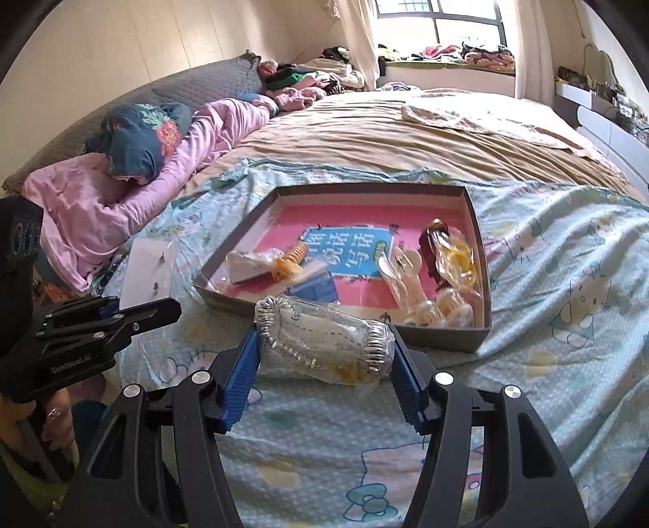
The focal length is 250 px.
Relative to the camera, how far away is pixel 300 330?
10.7 centimetres

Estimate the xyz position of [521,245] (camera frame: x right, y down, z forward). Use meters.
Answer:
(0.239, -0.026, 0.228)

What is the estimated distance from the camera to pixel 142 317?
12.7cm

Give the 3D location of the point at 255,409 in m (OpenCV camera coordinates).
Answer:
(-0.056, 0.119, 0.180)

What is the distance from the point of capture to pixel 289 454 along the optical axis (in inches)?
5.83

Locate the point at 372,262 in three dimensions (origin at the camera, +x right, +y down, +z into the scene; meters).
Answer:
(0.056, -0.005, 0.274)

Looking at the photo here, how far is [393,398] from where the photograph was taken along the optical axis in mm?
167

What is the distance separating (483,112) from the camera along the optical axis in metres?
0.681

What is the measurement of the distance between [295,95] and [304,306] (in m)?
1.685

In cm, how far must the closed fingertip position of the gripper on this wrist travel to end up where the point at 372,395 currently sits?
8.6

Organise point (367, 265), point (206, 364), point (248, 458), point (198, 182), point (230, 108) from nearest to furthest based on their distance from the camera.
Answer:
point (248, 458)
point (206, 364)
point (367, 265)
point (198, 182)
point (230, 108)

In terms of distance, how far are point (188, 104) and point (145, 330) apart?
5.736ft

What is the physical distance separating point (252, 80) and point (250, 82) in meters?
0.042

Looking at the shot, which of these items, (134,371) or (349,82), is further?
(349,82)

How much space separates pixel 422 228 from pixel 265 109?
1.293m

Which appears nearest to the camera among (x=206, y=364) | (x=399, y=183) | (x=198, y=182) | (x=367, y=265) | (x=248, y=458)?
(x=248, y=458)

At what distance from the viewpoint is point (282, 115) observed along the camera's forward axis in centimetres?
126.7

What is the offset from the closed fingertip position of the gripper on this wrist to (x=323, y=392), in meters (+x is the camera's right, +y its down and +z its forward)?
(0.000, 0.064, 0.054)

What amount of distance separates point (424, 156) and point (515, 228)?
29.1 centimetres

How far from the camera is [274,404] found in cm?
18.1

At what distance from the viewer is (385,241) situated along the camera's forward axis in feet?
0.954

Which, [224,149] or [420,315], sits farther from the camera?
[224,149]

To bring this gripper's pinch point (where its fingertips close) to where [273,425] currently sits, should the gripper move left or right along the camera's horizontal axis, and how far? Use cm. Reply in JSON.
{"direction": "left", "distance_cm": 4.0}

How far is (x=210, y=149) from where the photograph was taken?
827mm

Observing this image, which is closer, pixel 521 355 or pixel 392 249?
pixel 521 355

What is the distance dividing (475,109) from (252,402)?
1.169 meters

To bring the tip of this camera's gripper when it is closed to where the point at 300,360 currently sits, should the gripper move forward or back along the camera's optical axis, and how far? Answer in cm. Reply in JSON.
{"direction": "back", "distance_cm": 2.6}
